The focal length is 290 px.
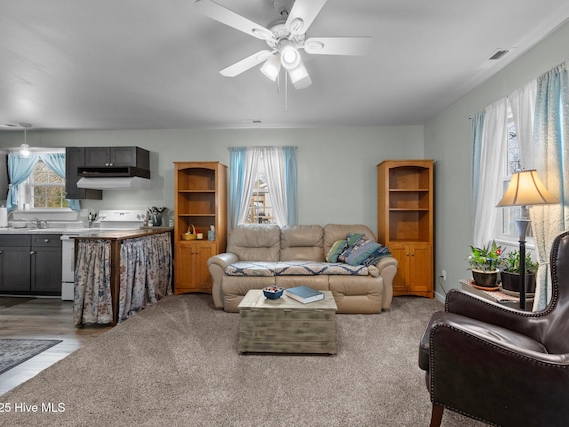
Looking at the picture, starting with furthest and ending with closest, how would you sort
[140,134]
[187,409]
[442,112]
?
[140,134]
[442,112]
[187,409]

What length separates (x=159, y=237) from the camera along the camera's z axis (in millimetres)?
4079

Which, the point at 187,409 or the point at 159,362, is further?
the point at 159,362

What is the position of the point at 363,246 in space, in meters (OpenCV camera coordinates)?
(1.02, 0.42, 3.73)

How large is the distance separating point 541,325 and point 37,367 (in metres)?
3.54

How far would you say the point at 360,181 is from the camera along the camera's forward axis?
4.59 meters

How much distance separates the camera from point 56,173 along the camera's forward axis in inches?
194

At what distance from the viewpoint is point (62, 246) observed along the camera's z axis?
13.5 feet

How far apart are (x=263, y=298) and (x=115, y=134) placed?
13.0ft

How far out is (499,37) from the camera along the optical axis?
85.5 inches

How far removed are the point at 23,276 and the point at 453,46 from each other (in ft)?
19.1

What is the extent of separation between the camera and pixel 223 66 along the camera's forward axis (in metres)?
2.71

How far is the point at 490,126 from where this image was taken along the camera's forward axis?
8.98ft

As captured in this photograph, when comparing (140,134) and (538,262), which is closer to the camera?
(538,262)

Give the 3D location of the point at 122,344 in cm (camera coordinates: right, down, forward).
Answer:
(-145, 118, 269)

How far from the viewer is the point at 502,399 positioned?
128 cm

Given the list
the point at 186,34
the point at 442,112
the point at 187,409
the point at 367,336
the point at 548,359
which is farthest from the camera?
the point at 442,112

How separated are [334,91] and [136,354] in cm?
320

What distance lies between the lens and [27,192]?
502 centimetres

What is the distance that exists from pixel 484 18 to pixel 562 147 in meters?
1.02

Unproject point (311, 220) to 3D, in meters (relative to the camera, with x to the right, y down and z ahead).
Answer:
(0.44, 0.11, 4.66)

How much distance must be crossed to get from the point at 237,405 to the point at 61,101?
3891mm

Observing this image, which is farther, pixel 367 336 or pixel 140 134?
pixel 140 134
